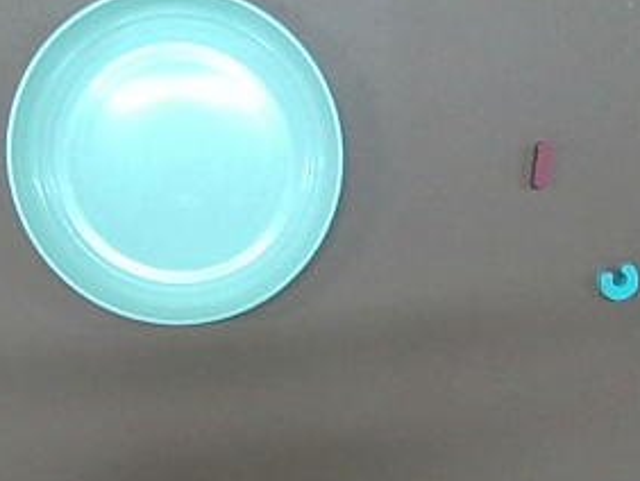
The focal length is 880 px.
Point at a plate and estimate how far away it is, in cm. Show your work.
Location: (171, 121)
Opposite edges: (7, 154), (341, 154)
Size in the image = 341 − 7 = 334 px
Physical size ≈ 19.6 cm
Distance = focal length × physical size ÷ size in the image = 880 × 19.6 ÷ 334 = 51.6 cm
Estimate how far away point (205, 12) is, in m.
0.51
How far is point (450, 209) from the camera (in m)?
0.55
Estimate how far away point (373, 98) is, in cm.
53.9
